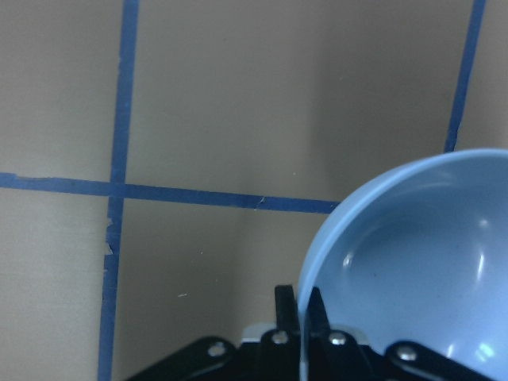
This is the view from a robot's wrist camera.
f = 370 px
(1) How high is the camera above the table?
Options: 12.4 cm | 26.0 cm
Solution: 26.0 cm
